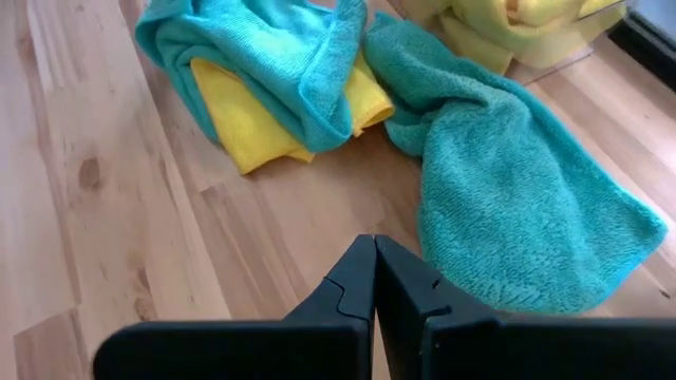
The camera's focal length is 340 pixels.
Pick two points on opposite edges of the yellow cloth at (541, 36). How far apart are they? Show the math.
True span ≈ 11.3 cm
Edge pixels: (447, 36), (597, 36)
Apparent span = 597 − 447 = 150 px
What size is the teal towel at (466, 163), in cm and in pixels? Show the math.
True span ≈ 22.9 cm
Edge pixels: (376, 75), (605, 299)
Apparent span = √((605 − 376)² + (299 − 75)²) = 320 px
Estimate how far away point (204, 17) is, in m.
0.279
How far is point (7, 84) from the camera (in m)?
0.316
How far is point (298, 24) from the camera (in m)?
0.307
